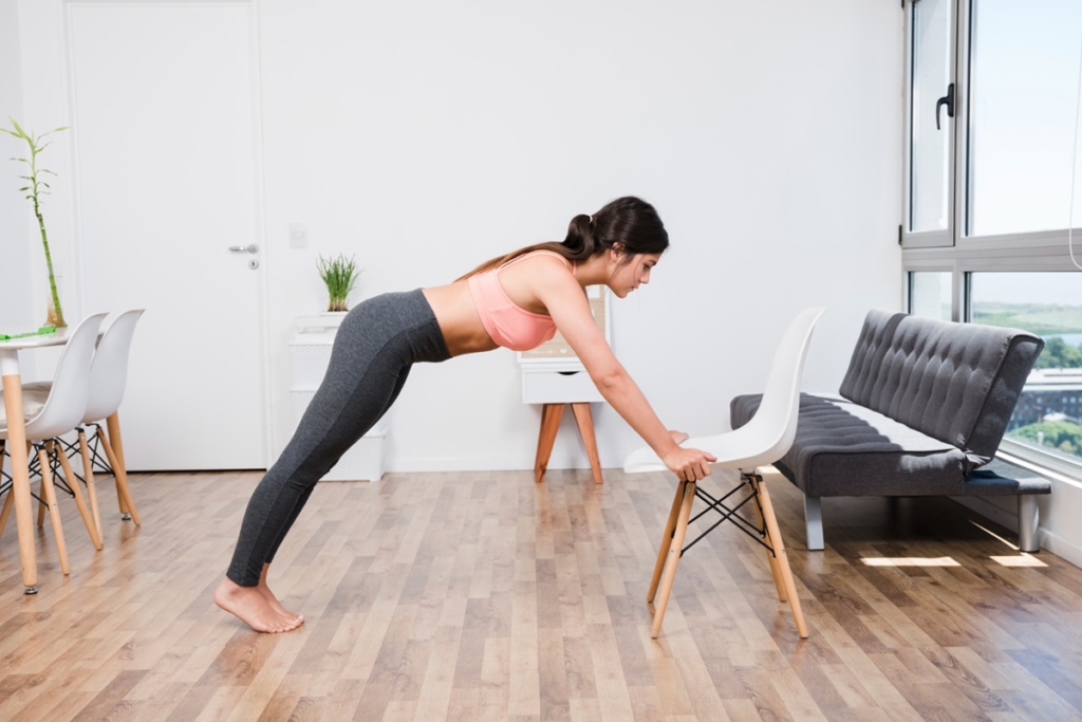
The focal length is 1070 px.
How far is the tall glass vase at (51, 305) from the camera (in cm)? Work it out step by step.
Edge pixels: (56, 275), (61, 326)
Real size ~ 18.7 cm
Size in the image = sqrt((61 - 56)**2 + (326 - 275)**2) = 51 px
Depth = focal length * real size / size in the image = 1070 * 18.7 / 51 = 392.3 cm
